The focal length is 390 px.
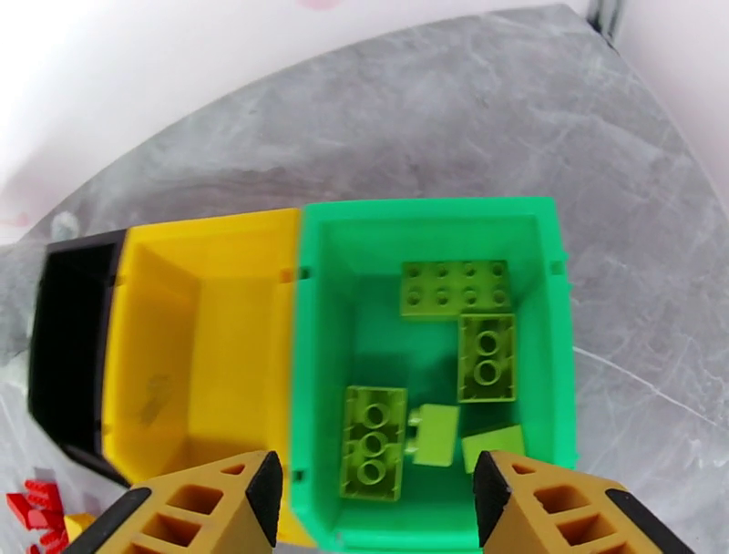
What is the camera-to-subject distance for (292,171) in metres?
0.283

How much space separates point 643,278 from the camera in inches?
8.40

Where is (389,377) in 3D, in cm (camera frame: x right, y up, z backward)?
(0.9, -5.8, -22.5)

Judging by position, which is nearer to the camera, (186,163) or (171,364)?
(171,364)

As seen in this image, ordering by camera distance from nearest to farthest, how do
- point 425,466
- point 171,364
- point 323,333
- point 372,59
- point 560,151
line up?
point 323,333 < point 425,466 < point 171,364 < point 560,151 < point 372,59

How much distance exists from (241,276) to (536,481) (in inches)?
9.00

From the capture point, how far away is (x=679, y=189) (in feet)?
0.733

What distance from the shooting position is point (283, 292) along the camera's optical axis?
0.170 m

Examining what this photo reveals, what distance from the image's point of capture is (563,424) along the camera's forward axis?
0.436ft

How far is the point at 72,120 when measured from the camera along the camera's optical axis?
10.49 inches

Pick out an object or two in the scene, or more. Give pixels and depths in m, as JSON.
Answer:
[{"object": "green bin", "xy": [428, 209], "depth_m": 0.170}]

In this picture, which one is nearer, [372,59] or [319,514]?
[319,514]

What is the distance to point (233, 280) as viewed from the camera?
10.24 inches

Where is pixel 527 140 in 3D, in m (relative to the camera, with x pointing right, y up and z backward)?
(0.115, 0.104, -0.257)

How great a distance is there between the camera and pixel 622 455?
18.4cm

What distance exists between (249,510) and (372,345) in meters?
0.167

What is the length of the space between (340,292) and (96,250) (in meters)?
0.178

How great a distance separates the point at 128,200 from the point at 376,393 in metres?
0.305
